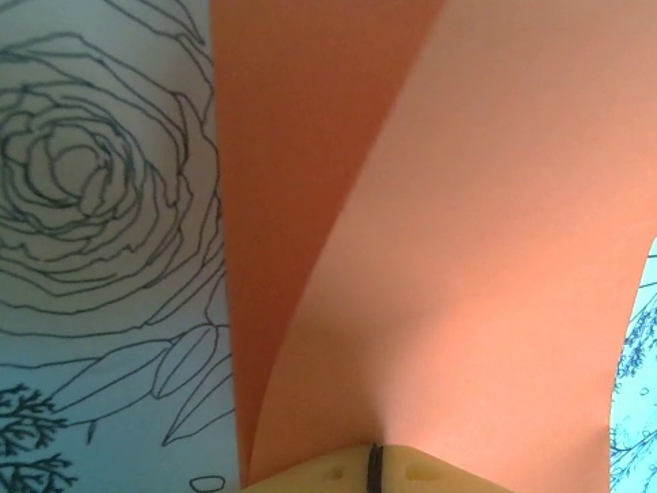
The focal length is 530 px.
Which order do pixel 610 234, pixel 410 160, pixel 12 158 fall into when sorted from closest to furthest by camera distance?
pixel 12 158, pixel 410 160, pixel 610 234

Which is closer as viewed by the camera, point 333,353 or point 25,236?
point 25,236

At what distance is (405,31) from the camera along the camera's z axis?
6.6 centimetres

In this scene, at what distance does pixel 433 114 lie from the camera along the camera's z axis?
0.238ft

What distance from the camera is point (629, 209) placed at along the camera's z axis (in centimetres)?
10.5

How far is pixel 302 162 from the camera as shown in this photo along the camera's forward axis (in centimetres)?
6.6

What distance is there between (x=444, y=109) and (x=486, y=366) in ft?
0.17

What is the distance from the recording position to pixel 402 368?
8.6 cm

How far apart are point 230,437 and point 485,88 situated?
0.06 m

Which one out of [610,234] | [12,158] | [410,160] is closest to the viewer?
[12,158]

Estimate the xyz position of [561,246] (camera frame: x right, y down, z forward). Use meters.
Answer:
(0.044, 0.000, 0.098)

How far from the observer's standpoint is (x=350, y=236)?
72mm

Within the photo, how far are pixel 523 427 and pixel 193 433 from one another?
0.08 metres

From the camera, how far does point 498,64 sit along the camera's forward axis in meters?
0.07

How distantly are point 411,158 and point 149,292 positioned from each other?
0.125 feet

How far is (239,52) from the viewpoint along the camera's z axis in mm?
58

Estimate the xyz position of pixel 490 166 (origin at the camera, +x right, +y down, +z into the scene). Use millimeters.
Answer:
(25, -12, 81)

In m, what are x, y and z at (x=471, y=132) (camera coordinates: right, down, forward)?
(0.021, -0.017, 0.077)

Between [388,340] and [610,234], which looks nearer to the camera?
[388,340]

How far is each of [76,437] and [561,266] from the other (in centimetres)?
8.6

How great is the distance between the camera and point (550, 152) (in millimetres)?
87

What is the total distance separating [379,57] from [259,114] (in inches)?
0.67
